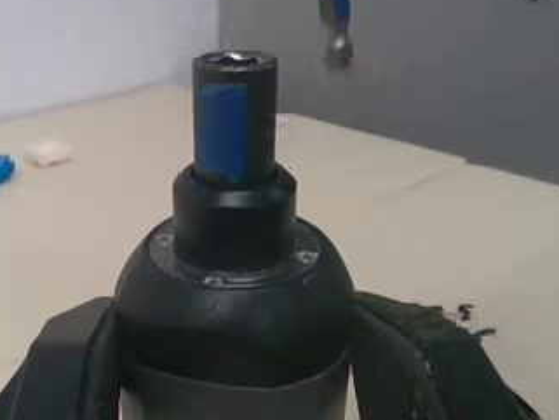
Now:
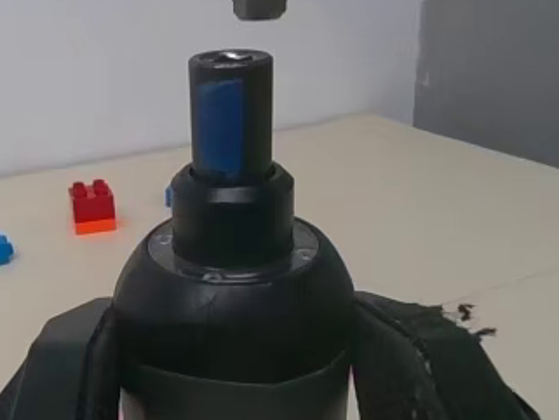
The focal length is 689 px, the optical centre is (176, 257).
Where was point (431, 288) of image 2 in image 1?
hidden
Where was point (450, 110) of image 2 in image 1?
hidden
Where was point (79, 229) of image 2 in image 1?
out of view
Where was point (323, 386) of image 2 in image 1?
on the gripper
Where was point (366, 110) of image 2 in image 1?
[171, 79]
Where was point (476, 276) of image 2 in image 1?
hidden
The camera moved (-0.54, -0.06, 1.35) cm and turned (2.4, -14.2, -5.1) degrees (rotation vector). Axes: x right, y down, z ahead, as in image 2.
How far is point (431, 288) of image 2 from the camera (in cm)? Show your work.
Match in image 1: hidden, so can't triangulate
Depth by eye ≈ 41.1 cm
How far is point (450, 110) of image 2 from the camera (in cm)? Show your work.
Match in image 1: hidden, so can't triangulate
Depth by eye ≈ 79.8 cm
